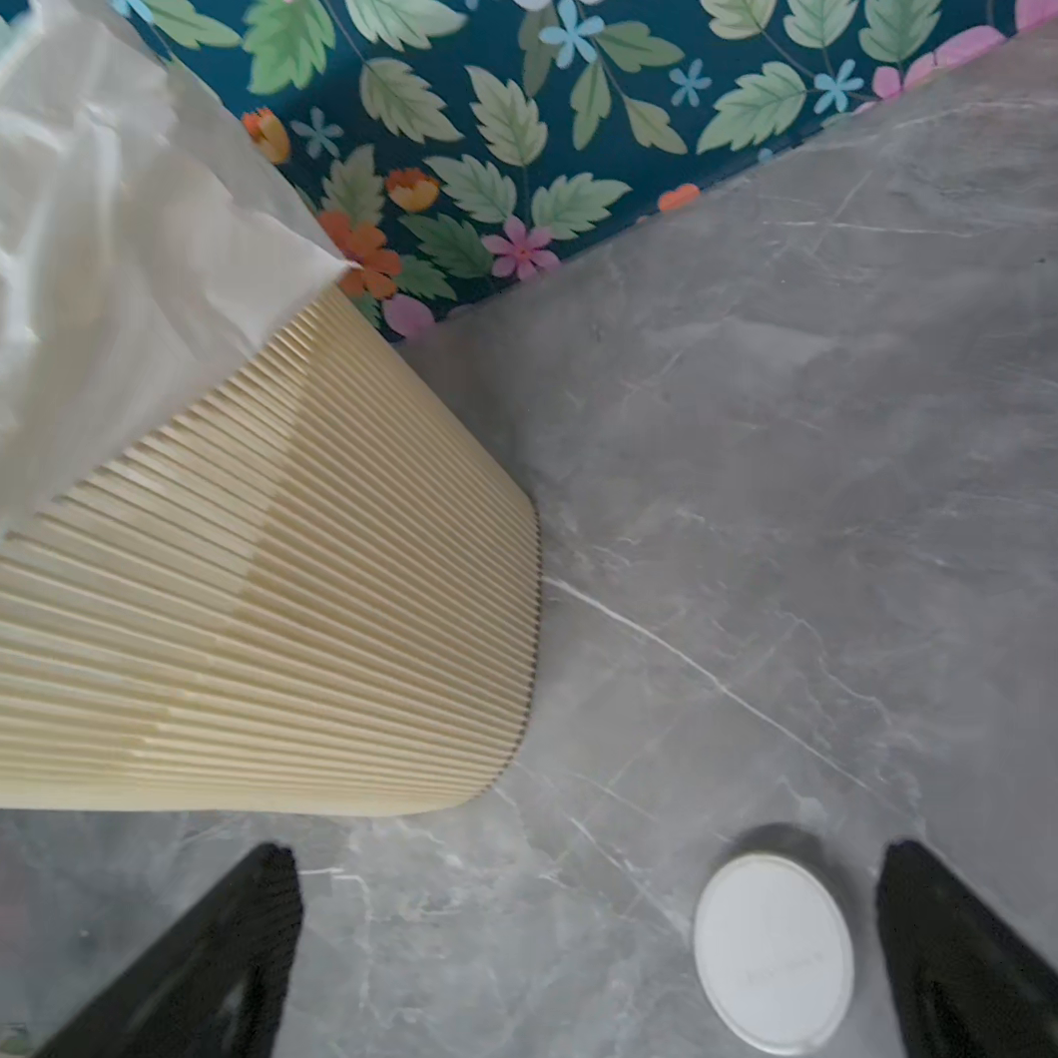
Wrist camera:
Tell me how wide the white lid is.
Answer: about 6.3 cm
Between the cream ribbed bin and the white lid, which is further from where the shot was taken?
Answer: the white lid
